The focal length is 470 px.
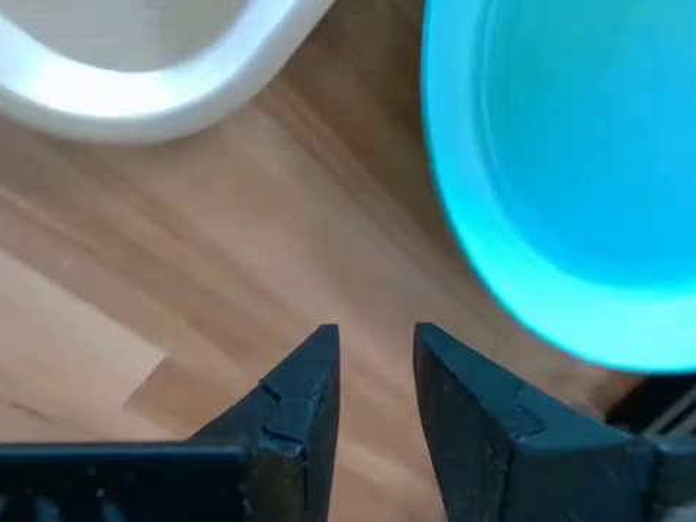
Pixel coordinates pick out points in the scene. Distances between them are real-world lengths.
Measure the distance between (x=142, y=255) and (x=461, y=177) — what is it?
126mm

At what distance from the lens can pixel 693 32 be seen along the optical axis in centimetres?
18.8

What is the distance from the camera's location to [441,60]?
15.1cm

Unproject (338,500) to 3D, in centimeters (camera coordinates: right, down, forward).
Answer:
(-0.5, 12.7, 24.7)

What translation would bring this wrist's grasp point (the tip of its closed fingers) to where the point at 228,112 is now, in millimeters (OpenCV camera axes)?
(-46, -67, 43)

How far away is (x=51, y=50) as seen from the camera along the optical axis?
153 millimetres

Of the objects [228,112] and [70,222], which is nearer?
[228,112]

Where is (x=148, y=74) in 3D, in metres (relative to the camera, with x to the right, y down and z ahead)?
(-0.068, -0.064, 0.159)

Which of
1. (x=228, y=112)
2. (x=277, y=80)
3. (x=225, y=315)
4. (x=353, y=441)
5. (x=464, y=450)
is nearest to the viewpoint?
(x=464, y=450)

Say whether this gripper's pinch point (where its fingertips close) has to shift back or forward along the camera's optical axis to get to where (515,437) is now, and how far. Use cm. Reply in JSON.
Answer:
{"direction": "back", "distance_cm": 4.9}

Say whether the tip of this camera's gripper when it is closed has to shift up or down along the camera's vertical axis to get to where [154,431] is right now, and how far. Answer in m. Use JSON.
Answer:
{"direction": "down", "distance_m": 0.060}

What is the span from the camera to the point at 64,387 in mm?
199

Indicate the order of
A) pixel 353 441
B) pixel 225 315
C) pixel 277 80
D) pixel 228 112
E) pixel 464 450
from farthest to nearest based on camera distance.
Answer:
1. pixel 353 441
2. pixel 225 315
3. pixel 277 80
4. pixel 228 112
5. pixel 464 450

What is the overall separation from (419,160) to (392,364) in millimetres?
96

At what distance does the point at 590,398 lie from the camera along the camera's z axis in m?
0.25

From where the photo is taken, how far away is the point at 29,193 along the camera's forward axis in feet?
0.56

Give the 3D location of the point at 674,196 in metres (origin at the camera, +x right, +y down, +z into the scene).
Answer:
(0.143, -0.028, 0.210)

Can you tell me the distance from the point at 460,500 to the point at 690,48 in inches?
8.01

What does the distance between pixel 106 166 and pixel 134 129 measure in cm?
3.3

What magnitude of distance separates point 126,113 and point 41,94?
27mm

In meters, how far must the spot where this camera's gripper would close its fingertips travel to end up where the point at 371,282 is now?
0.10

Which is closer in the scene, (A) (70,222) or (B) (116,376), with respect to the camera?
(A) (70,222)

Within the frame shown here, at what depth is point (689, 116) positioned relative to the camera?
0.654 ft

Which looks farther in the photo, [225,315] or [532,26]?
[225,315]

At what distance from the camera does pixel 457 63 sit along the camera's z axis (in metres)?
0.16

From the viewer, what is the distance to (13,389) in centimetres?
19.5

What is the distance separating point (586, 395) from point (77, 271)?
0.831 ft
